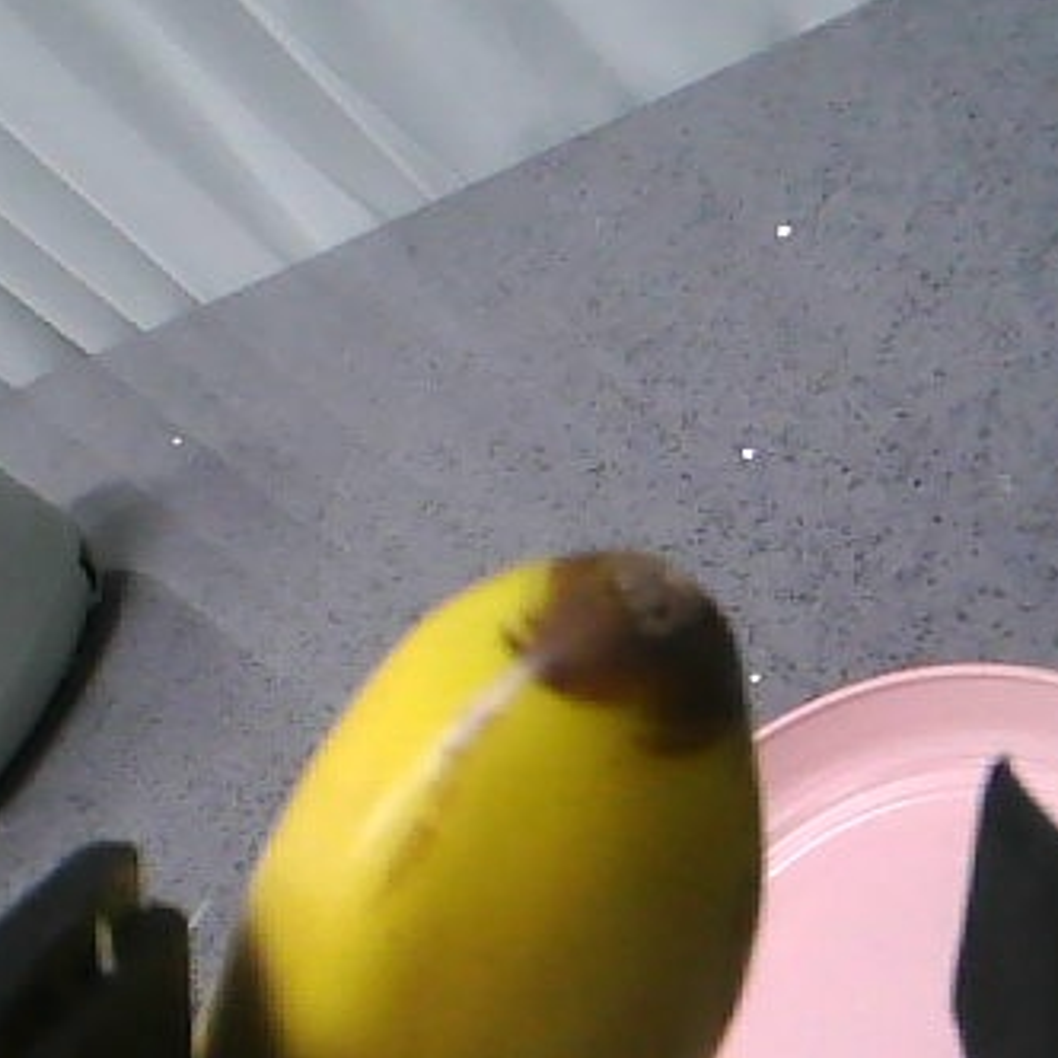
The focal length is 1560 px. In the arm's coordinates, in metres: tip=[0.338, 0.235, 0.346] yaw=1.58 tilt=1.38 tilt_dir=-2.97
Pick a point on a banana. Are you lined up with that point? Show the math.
Banana: pixel (476, 995)
Where the gripper would land if it went straight down: (575, 945)
Offset right in the picture ≈ 0.002 m
Offset up in the picture ≈ -0.012 m
Picture right, in the arm's axes = (cos(yaw), sin(yaw)) = (cos(1.58), sin(1.58)) = (-0.009, 1.000)
Picture up, in the arm's axes = (-sin(yaw), cos(yaw)) = (-1.000, -0.009)
Move = offset right × picture right + offset up × picture up = 0.002 × (-0.009, 1.000) + (-0.012) × (-1.000, -0.009) = (0.012, 0.002) m
Goal = tip + move = (0.338, 0.235) + (0.012, 0.002) = (0.350, 0.237) m
Distance to move = √(0.012² + 0.002²) = 0.012 m
Lined up (within 0.02 m)? 0.012 < 0.02, so yes
